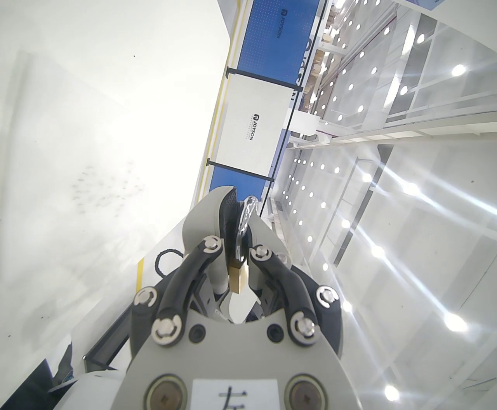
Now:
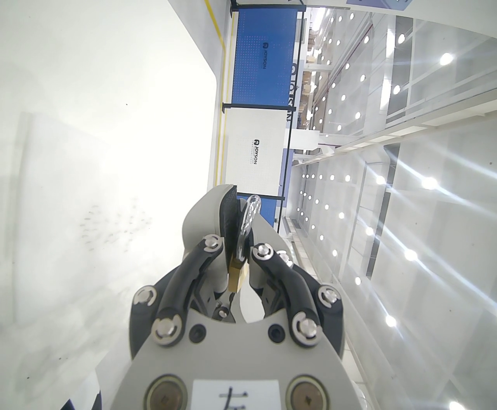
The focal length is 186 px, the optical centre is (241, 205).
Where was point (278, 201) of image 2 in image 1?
[267, 181]
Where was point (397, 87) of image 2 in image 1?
[405, 88]
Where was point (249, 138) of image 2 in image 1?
[249, 111]
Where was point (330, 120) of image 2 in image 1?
[333, 108]
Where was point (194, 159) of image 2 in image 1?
[194, 127]
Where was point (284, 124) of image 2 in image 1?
[287, 103]
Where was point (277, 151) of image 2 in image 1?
[274, 130]
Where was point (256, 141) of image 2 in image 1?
[256, 116]
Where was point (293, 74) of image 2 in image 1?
[307, 51]
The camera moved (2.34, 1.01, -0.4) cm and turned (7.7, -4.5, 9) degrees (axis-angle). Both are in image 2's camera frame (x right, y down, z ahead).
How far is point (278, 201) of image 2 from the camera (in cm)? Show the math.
Match in image 1: (267, 181)
Lens distortion: small
With the camera's turn undone = (267, 181) rotated by (-7.7, 4.5, -9) degrees = (280, 201)
Disparity in x = 280 - 278 = 2 px, too small to triangulate
Depth ≈ 328.8 cm
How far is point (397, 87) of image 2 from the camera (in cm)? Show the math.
Match in image 1: (405, 88)
Lens distortion: too large to triangulate
Depth ≈ 538.9 cm
